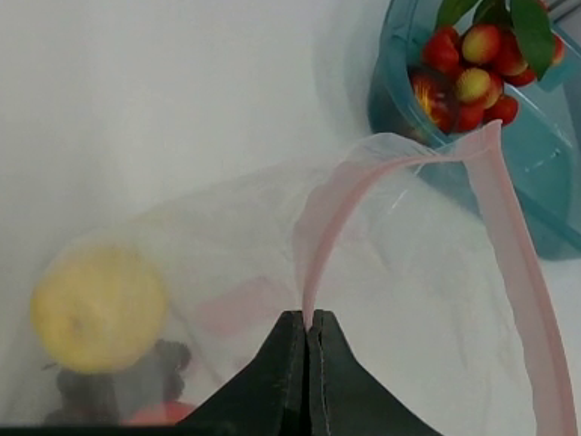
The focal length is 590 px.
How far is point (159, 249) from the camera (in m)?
0.44
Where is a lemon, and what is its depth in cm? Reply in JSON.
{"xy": [100, 302], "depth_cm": 31.1}
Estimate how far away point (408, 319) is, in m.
0.53
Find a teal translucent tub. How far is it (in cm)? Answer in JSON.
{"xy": [575, 144], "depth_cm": 74.3}
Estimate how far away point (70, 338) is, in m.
0.31
